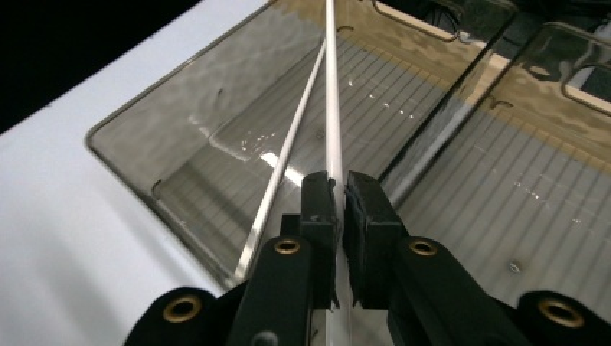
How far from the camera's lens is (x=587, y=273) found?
19.9cm

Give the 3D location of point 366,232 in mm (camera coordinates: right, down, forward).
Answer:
(14, 14, 73)

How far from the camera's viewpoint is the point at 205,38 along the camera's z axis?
338 millimetres

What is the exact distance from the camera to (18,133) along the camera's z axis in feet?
0.974

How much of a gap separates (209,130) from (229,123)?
0.020 m

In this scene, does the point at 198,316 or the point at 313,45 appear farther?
the point at 313,45

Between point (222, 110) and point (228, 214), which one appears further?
point (222, 110)

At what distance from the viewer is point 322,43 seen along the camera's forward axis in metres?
0.317

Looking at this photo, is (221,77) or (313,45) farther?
(313,45)

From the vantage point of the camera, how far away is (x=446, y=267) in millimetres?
62

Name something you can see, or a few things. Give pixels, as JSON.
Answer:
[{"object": "white chopstick", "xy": [330, 87]}]

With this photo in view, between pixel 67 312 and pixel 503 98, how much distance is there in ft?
1.211

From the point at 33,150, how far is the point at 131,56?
0.131 meters

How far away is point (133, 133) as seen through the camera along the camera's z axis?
0.210m

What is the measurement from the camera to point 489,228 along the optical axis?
0.715 ft

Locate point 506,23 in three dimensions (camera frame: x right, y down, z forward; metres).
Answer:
(0.135, -0.100, 0.208)

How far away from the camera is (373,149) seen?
0.255 meters

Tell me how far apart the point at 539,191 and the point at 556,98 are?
72 mm
